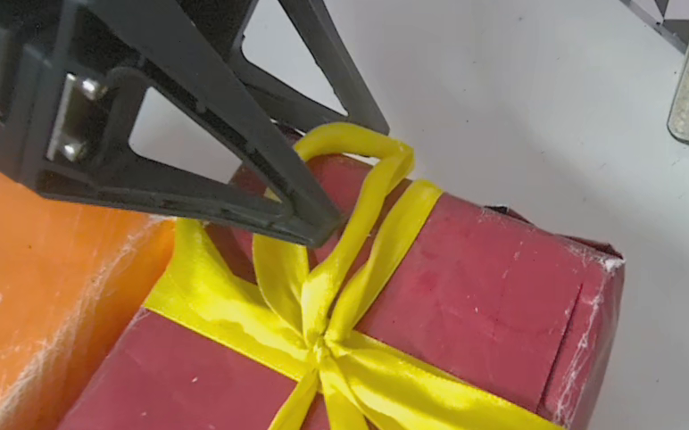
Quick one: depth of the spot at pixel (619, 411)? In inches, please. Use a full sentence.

Looking through the camera, the spot at pixel (619, 411) is about 9.0 inches away.

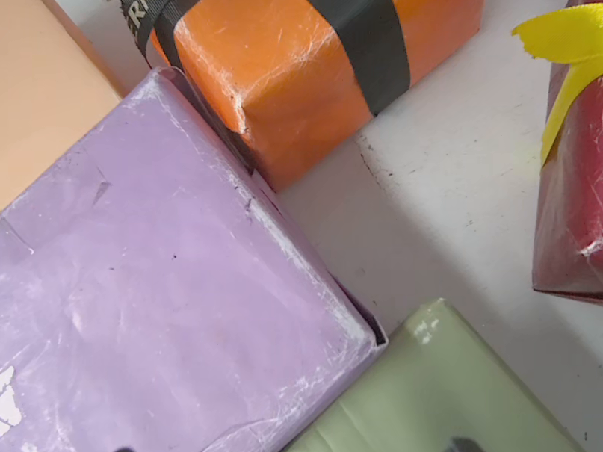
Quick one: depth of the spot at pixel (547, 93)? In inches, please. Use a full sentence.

Looking through the camera, the spot at pixel (547, 93) is about 10.9 inches away.

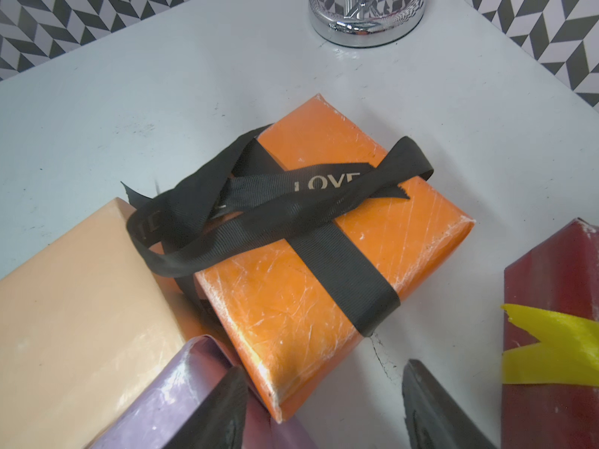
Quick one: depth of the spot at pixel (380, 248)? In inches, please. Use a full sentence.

Looking through the camera, the spot at pixel (380, 248) is about 5.2 inches away.

